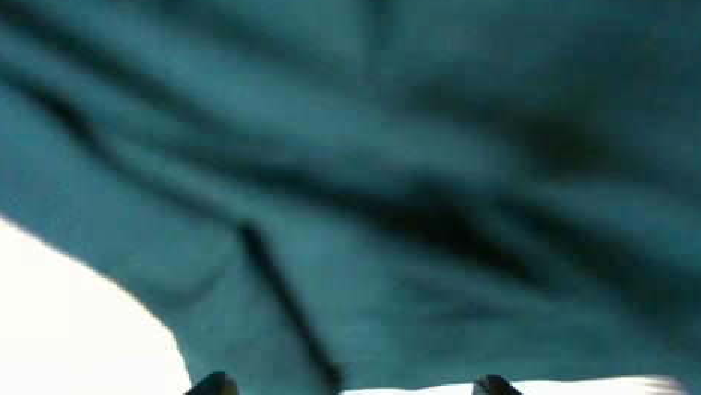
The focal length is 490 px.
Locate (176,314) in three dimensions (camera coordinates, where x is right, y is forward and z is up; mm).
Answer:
(-78, 217, -53)

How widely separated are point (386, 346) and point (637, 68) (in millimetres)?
127

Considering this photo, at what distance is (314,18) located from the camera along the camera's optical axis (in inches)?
6.17

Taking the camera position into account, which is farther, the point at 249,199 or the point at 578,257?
the point at 249,199

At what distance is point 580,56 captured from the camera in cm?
13.8

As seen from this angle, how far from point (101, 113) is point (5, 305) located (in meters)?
0.144

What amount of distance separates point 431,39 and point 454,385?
0.127 meters

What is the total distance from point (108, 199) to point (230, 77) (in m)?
0.082

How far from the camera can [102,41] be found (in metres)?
0.182

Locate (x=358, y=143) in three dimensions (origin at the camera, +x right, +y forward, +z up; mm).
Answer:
(3, 166, 18)

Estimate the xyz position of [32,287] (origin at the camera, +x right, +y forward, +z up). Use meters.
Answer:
(-0.164, 0.248, -0.046)

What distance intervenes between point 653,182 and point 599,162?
0.016 meters

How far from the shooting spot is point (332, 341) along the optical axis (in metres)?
0.196

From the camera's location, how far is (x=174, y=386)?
239mm

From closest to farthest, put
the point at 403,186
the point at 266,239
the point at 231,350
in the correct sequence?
the point at 403,186 < the point at 266,239 < the point at 231,350

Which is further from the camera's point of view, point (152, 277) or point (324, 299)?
point (152, 277)

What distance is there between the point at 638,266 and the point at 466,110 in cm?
7.3

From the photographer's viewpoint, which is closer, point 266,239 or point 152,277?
point 266,239

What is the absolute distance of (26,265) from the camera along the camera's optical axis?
243mm

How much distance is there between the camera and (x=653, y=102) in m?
0.136

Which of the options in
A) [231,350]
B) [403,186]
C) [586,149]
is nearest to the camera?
[586,149]

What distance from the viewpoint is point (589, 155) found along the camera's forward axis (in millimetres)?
145

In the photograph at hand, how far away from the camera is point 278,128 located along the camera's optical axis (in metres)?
0.173
